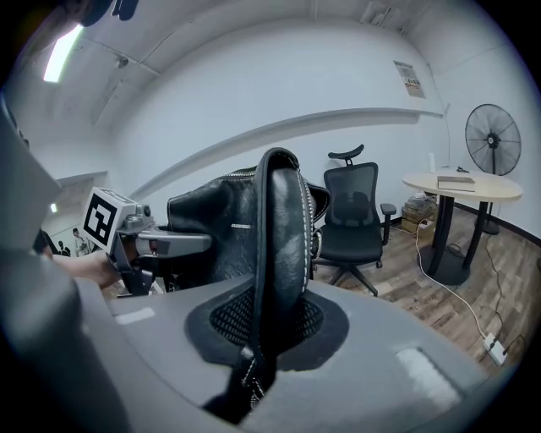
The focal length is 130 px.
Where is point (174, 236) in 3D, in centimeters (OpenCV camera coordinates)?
(-12.2, 2.7, 13.7)

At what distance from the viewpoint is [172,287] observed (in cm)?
16.2

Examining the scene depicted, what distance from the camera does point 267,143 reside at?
1.194 metres

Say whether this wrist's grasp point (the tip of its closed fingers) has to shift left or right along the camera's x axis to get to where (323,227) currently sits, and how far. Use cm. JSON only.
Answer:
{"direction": "right", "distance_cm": 47.0}

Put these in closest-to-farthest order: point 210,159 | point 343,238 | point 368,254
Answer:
point 368,254
point 343,238
point 210,159

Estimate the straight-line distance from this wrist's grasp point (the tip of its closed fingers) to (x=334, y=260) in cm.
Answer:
73.5

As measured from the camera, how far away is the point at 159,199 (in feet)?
5.055

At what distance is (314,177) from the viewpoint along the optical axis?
4.139 feet

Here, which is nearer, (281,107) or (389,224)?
(389,224)

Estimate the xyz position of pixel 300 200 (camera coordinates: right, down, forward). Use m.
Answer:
(0.023, -0.011, 0.098)

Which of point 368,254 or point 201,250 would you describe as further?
point 368,254

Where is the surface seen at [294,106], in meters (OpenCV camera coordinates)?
(0.213, -0.980, 0.948)

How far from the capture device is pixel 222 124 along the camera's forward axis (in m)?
1.065

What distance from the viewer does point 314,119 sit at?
106.3 cm

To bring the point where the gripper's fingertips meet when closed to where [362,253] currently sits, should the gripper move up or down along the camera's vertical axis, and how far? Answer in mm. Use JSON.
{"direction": "down", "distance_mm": 157}

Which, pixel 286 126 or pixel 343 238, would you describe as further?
pixel 286 126

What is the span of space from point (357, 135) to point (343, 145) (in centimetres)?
19.4

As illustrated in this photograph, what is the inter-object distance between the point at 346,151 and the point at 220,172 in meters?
1.373

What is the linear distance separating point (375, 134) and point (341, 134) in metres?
0.424

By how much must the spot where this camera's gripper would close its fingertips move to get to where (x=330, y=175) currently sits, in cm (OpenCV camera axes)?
(58.6, -43.4, 103.6)

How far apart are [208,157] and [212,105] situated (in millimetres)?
575

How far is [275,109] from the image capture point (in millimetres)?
976

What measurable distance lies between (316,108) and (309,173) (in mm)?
632

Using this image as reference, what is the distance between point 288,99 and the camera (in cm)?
93.3

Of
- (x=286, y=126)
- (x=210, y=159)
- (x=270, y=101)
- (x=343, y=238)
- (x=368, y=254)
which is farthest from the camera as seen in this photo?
(x=210, y=159)

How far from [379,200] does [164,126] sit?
9.006ft

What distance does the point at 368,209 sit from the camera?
0.865 m
